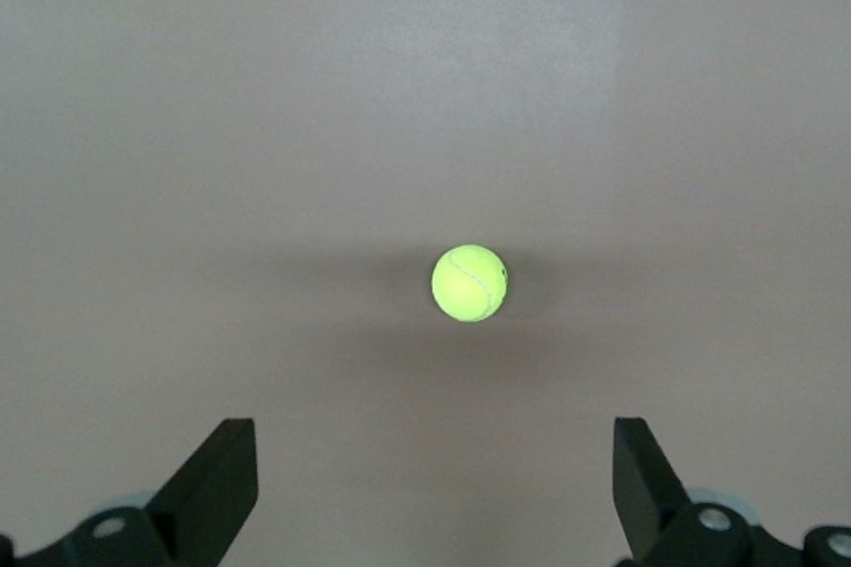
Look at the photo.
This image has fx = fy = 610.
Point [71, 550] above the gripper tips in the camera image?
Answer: Nope.
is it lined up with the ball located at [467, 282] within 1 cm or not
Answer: Nope.
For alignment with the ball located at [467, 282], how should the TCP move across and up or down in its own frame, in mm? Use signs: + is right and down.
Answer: 4, 30
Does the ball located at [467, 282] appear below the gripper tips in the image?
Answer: Nope.
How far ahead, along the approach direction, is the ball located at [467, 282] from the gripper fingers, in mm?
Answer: 314
